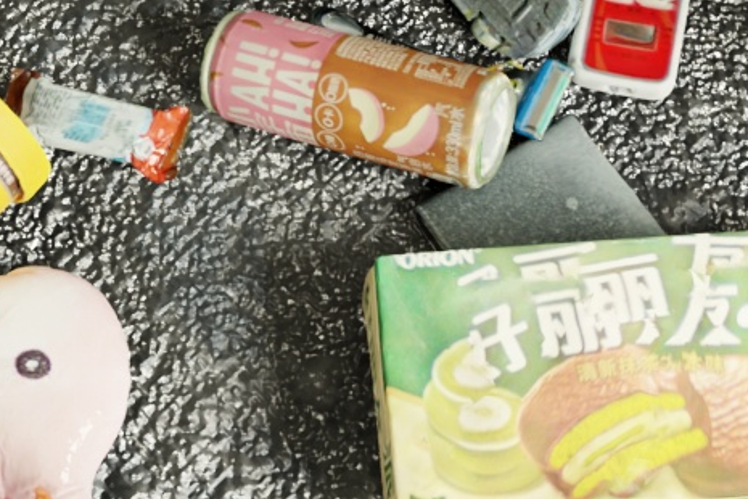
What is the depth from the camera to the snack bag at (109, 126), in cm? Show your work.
Opposite edges: (6, 101), (183, 142)
Actual span parallel to the image plane ≈ 9.2 cm
Span in pixels = √((183 - 6)² + (142 - 101)²) = 182 px
Focal length ≈ 1480 px
Depth = focal length × actual span / span in pixels = 1480 × 9.2 / 182 = 74.8 cm
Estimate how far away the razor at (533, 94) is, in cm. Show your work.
Opposite edges: (323, 11), (557, 114)
Actual span parallel to the image plane ≈ 13.1 cm
Span in pixels = √((557 - 323)² + (114 - 11)²) = 256 px
Depth = focal length × actual span / span in pixels = 1480 × 13.1 / 256 = 75.7 cm
